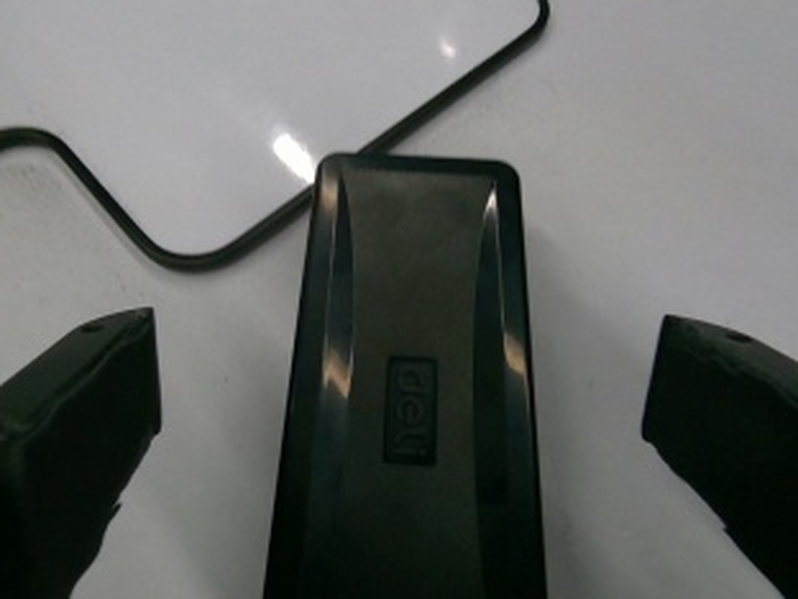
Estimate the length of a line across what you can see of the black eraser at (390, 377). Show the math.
Actual size ~ 4.7 cm
Opposite edges: (292, 377), (530, 377)
Apparent size = 530 - 292 = 238 px
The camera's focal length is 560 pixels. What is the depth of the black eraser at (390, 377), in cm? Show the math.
Depth = focal length * actual size / apparent size = 560 * 4.7 / 238 = 11.1 cm
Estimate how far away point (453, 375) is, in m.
0.108
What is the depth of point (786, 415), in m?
0.066
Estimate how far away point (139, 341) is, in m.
0.084
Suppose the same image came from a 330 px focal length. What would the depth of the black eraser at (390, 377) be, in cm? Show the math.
Depth = focal length * actual size / apparent size = 330 * 4.7 / 238 = 6.5 cm
